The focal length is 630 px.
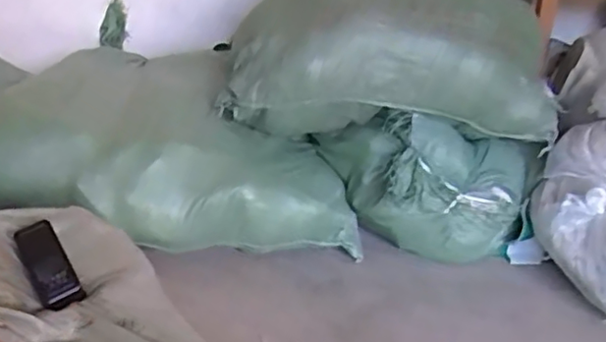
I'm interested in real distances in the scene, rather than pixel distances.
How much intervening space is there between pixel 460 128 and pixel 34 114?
989mm

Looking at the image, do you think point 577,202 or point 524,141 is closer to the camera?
point 577,202

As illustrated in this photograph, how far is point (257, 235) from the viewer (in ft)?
4.482

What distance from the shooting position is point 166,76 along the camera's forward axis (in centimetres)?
174.9

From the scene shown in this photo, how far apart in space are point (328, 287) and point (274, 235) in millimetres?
163

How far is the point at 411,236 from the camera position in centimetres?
147.2

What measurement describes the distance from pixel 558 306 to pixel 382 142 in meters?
0.505

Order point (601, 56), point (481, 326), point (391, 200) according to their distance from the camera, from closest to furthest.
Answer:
point (481, 326), point (391, 200), point (601, 56)

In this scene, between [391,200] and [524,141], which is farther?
[524,141]

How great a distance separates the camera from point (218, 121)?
5.094 ft

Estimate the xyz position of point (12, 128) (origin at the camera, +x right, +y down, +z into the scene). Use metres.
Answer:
(-0.660, -0.097, 1.407)

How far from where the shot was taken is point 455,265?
1443 millimetres

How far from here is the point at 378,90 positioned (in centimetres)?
138.9

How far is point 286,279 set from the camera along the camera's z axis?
52.44 inches

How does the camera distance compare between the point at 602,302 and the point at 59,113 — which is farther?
the point at 59,113

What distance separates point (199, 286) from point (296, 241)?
0.269 metres

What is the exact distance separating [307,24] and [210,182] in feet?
2.138

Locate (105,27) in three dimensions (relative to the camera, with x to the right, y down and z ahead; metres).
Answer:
(-0.683, -0.496, 2.173)

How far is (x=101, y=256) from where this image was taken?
902 mm

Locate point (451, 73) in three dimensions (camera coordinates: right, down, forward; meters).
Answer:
(0.319, -0.210, 1.387)

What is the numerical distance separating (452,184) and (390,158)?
0.146 meters

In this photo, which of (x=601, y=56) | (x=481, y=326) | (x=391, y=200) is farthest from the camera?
(x=601, y=56)

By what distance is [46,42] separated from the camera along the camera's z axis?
7.722ft
